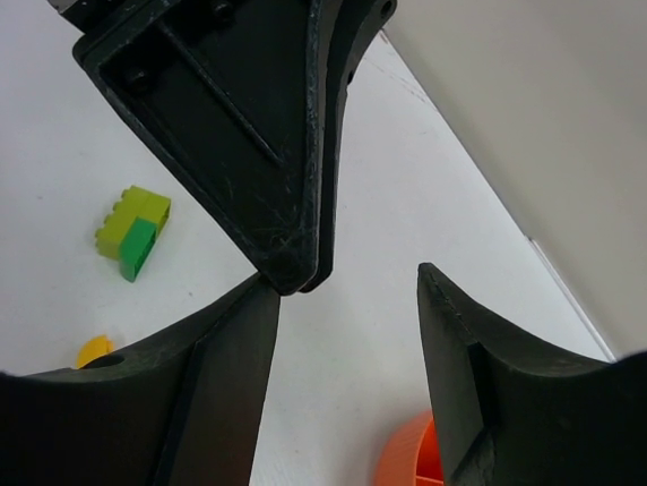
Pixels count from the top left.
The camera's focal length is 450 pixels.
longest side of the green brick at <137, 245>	5.2 cm
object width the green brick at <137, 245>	2.3 cm
